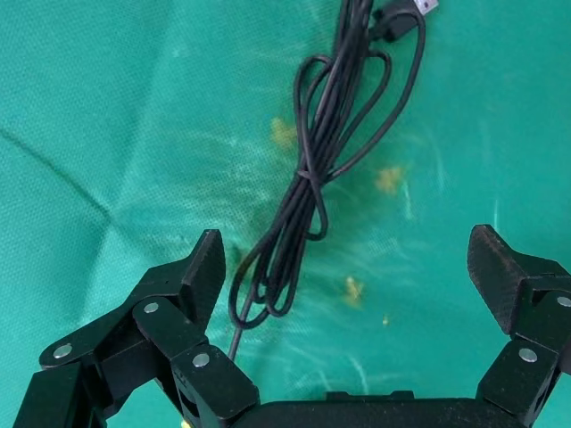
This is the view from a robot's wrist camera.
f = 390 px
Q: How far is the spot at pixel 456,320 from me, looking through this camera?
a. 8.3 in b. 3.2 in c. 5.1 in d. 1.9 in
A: a. 8.3 in
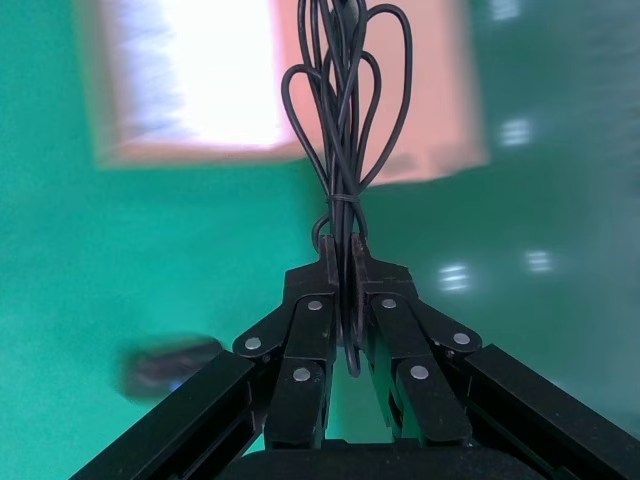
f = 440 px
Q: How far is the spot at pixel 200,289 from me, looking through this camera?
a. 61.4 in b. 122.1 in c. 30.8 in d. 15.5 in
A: d. 15.5 in
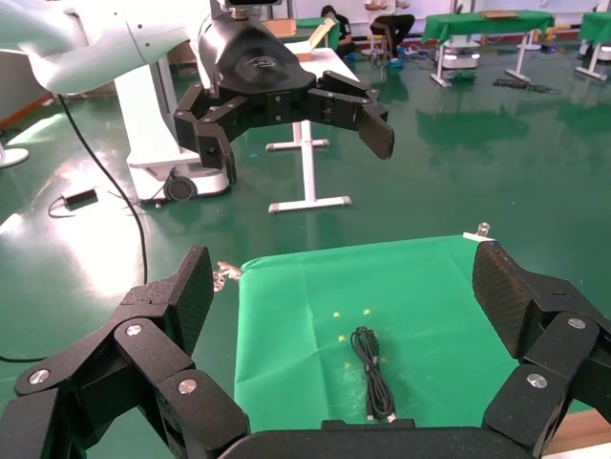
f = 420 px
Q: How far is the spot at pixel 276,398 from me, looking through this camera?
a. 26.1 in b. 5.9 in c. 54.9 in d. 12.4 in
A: a. 26.1 in
